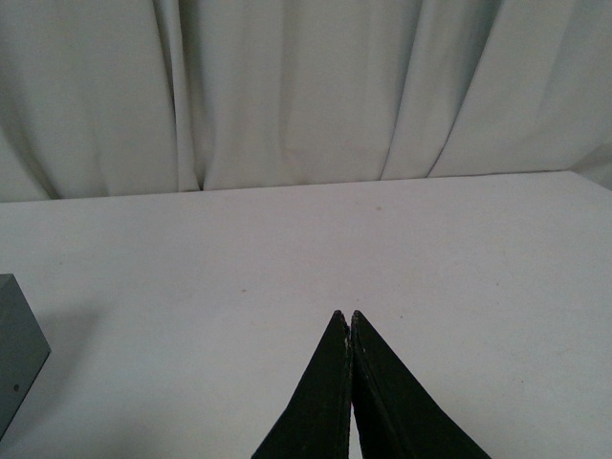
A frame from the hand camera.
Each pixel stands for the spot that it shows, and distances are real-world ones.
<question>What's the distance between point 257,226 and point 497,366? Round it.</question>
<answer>~13 inches</answer>
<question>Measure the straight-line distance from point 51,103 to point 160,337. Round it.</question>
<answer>~14 inches</answer>
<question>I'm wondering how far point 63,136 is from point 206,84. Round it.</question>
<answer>~8 inches</answer>
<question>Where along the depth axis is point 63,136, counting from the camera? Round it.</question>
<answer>~20 inches</answer>
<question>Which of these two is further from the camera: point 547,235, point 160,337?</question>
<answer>point 547,235</answer>
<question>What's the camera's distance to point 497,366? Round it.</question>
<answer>~12 inches</answer>
